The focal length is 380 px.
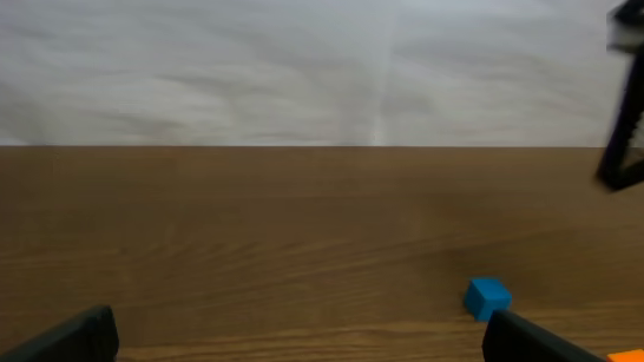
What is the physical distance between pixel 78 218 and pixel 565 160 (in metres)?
0.777

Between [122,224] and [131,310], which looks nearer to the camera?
[131,310]

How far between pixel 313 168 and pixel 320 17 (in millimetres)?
223

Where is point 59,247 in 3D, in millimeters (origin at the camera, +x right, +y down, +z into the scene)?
(-266, 67, 365)

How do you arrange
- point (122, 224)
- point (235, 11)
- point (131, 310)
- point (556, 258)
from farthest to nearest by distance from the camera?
1. point (235, 11)
2. point (556, 258)
3. point (122, 224)
4. point (131, 310)

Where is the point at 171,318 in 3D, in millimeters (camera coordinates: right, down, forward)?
(-125, 114, 305)

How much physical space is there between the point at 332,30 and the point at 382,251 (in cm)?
34.8

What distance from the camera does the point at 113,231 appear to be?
1.301 ft

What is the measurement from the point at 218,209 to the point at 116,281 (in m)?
0.150

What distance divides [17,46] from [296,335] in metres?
0.535

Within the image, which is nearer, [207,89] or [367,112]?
[207,89]

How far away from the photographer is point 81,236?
38.2cm

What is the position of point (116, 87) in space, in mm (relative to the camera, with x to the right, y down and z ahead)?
(-306, -139, 549)

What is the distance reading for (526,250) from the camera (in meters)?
0.450

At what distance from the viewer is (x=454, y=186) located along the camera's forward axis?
1.892 ft

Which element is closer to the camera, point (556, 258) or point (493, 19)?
point (556, 258)

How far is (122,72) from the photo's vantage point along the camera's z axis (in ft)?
1.778

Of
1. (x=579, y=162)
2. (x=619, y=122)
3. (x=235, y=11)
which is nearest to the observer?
(x=619, y=122)

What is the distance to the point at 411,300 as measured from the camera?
35.8 centimetres

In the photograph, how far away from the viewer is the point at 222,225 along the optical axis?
1.404 ft

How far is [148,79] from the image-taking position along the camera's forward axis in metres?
0.555

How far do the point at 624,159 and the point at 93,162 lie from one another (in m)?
0.587

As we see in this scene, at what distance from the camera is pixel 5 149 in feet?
1.777
